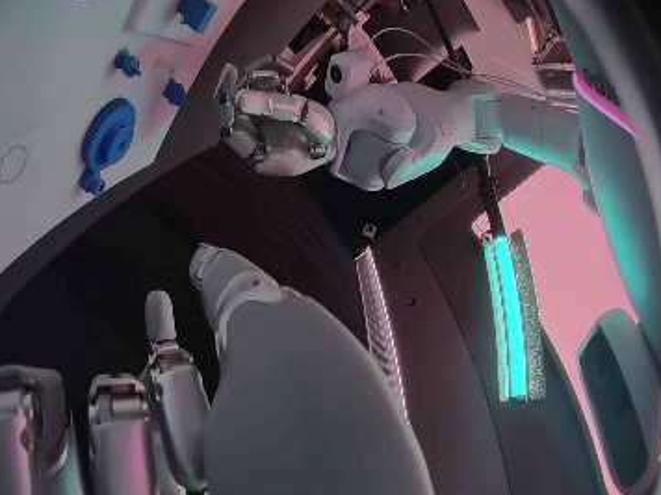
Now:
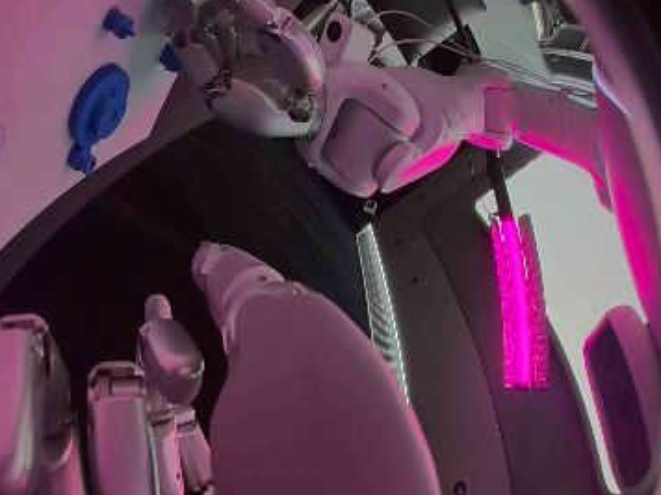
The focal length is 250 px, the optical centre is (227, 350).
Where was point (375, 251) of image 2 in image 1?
[374, 272]
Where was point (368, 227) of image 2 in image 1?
[367, 250]
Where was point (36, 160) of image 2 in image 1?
[52, 181]
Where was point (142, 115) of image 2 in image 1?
[147, 144]
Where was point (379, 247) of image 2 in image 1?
[378, 269]
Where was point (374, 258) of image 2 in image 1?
[372, 280]
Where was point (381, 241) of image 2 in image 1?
[380, 265]
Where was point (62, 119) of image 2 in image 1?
[76, 146]
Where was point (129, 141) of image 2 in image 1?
[134, 167]
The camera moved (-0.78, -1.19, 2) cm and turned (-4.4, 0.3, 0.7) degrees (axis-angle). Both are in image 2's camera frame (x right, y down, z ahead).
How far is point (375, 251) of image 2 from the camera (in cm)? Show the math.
In image 1: (374, 272)
Lens distortion: too large to triangulate
Estimated depth ≈ 215.7 cm
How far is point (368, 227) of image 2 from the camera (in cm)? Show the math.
In image 1: (367, 250)
Lens distortion: too large to triangulate
Estimated depth ≈ 233.4 cm
